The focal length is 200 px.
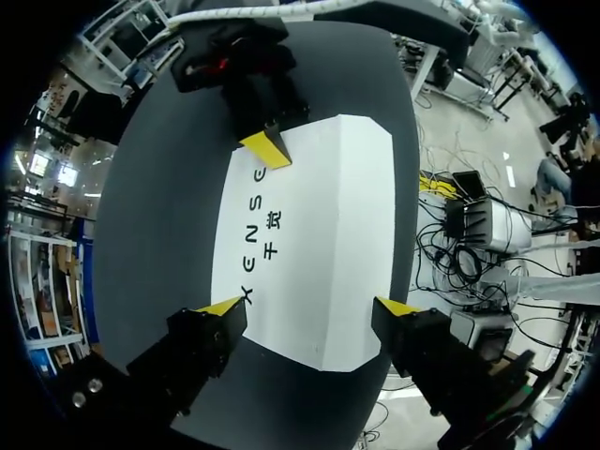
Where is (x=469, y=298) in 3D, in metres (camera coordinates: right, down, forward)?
(0.827, 0.345, 0.722)

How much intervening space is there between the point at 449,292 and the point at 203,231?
3.447 feet

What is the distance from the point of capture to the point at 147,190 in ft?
0.88

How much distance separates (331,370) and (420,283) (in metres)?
0.89

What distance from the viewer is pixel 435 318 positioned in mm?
66

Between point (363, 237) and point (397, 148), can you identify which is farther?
point (397, 148)

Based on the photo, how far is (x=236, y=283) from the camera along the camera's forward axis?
165 mm

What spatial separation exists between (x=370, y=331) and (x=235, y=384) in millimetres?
235

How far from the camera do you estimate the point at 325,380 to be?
0.665ft

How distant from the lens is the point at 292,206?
14.6cm

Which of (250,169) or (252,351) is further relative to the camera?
(252,351)

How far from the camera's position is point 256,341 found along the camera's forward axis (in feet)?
0.49

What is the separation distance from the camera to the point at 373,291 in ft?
0.41

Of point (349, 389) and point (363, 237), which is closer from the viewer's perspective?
point (363, 237)

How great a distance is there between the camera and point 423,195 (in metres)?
0.89

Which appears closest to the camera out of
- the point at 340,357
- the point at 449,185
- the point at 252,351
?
the point at 340,357

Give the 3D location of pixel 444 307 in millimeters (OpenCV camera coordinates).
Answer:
(699, 386, 782)

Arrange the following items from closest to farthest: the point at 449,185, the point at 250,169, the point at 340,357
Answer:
1. the point at 340,357
2. the point at 250,169
3. the point at 449,185

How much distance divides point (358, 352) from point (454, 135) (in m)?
1.50

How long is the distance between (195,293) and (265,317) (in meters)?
0.15

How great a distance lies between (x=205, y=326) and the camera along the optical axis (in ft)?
0.21

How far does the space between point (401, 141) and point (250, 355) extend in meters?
0.35

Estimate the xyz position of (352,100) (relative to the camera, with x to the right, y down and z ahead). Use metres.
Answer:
(0.067, -0.199, 0.246)
